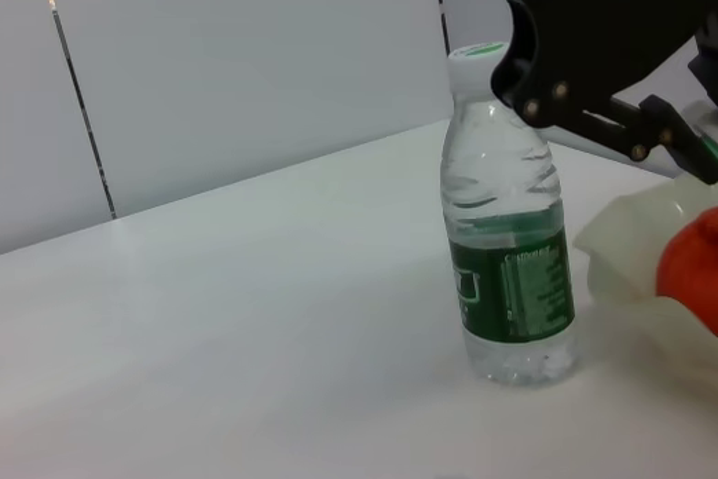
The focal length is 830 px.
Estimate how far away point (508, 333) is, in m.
0.430
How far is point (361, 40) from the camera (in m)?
0.904
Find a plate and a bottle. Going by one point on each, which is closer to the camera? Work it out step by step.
Plate: pixel (625, 237), depth: about 48.2 cm
Bottle: pixel (508, 241), depth: about 41.3 cm
Compare the depths: 41.3 < 48.2
Answer: bottle
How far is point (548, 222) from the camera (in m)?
0.413
